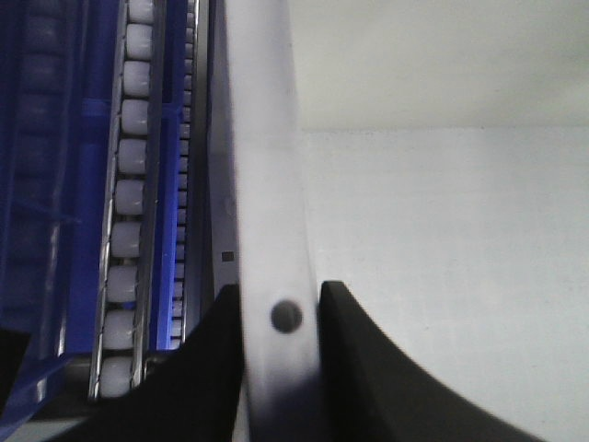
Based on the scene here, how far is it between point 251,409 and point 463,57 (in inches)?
8.80

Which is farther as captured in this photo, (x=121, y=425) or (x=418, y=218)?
(x=418, y=218)

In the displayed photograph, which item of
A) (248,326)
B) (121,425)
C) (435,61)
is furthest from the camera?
(435,61)

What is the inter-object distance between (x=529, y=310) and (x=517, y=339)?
22mm

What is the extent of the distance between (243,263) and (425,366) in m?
0.254

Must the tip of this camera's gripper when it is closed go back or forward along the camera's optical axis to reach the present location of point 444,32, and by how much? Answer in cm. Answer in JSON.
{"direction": "forward", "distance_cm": 9.9}

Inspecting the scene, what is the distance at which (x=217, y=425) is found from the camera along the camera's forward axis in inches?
2.63

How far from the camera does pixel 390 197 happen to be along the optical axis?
0.326 meters

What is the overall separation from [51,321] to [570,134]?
43.5 cm

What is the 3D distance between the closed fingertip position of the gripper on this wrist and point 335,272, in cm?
20.3

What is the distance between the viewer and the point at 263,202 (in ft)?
0.299

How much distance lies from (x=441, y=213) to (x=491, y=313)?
0.249ft

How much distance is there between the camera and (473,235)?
0.329 meters

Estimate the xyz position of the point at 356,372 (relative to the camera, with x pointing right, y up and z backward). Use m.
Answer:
(0.013, -0.030, -0.079)

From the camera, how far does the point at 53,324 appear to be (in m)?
0.363

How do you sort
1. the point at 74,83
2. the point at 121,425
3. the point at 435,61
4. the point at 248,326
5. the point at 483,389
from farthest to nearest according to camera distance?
the point at 74,83
the point at 483,389
the point at 435,61
the point at 248,326
the point at 121,425

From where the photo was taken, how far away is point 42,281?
1.138ft

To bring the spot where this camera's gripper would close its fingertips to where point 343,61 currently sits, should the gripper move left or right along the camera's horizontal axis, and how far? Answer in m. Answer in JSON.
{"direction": "right", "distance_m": 0.031}

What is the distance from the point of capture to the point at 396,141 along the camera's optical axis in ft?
1.117

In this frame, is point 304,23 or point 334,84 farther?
point 334,84

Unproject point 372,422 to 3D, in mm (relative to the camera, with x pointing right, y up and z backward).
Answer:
(13, -32, -66)

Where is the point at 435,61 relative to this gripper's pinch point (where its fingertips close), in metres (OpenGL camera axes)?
(0.082, 0.106, -0.127)

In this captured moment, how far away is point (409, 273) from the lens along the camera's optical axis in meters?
0.317

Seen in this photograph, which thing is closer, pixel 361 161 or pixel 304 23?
pixel 304 23

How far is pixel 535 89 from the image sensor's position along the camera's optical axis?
296 millimetres

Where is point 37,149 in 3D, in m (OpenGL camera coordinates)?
(-0.181, 0.038, -0.336)

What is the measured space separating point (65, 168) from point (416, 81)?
27.8cm
